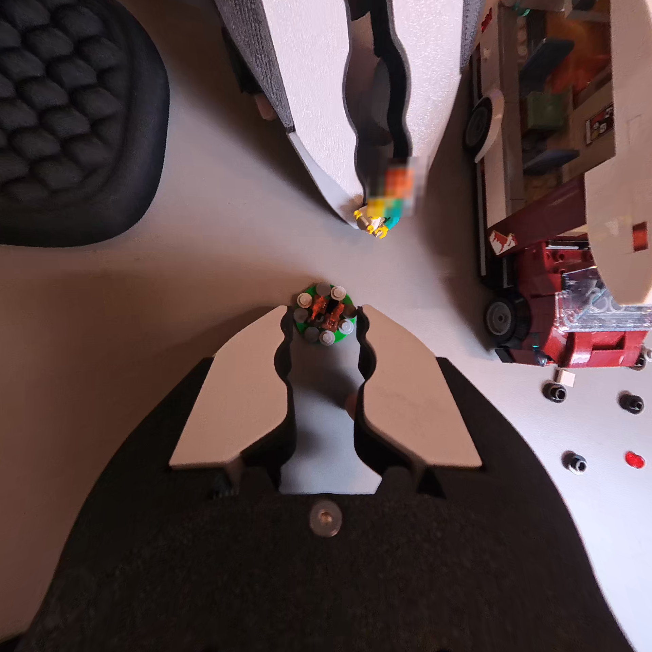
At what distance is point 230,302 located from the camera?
14.5 cm

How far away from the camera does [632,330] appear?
122 millimetres

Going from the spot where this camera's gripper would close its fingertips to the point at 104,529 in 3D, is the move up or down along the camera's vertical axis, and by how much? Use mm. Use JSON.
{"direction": "down", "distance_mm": 47}

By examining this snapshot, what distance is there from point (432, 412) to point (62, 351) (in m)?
0.172

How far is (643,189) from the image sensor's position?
8.1 cm

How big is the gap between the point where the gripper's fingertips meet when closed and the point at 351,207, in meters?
0.052

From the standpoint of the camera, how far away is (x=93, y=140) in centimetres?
12.3

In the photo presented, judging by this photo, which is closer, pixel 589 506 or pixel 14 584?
pixel 14 584

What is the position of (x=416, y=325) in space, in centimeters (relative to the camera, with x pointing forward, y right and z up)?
(15.4, 5.1, 0.0)

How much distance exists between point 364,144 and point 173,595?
18.9cm

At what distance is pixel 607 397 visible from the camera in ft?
0.534

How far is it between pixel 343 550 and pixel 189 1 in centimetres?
25.0

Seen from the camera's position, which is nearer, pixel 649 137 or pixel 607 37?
pixel 649 137

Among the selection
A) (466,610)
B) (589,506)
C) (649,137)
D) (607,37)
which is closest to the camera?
(466,610)

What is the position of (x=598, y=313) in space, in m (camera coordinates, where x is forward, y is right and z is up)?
(0.114, 0.114, 0.005)

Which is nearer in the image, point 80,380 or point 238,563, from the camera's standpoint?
point 238,563

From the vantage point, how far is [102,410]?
13.7cm

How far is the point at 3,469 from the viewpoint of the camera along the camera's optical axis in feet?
0.430

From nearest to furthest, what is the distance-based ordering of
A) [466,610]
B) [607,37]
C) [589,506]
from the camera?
[466,610] → [607,37] → [589,506]

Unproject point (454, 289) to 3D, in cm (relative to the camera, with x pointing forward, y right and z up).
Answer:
(15.7, 7.4, 2.1)

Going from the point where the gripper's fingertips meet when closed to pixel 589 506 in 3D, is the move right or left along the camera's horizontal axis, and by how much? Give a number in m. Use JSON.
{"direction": "right", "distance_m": 0.153}

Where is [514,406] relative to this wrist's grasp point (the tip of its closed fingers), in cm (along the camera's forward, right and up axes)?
(1.3, 10.9, -5.5)

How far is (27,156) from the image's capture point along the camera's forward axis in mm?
120

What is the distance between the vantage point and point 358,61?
0.157 meters

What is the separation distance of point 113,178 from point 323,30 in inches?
4.22

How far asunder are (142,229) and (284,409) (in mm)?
130

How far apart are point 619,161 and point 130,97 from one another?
0.645 ft
